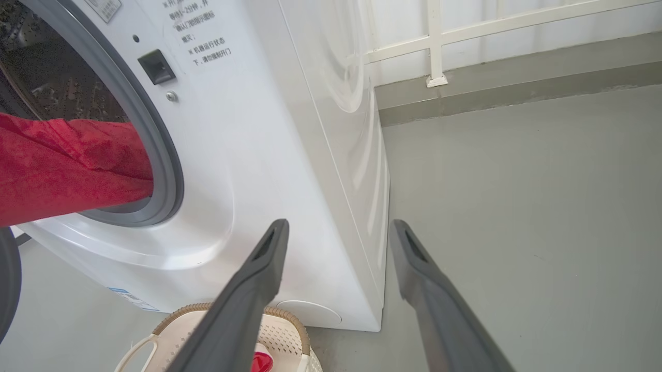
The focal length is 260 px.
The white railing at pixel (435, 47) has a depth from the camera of 90 centimeters.
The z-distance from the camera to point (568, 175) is 56 centimeters.
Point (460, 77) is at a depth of 97 centimeters.
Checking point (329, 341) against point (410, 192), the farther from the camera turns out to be point (410, 192).
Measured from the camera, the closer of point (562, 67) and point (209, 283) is point (209, 283).
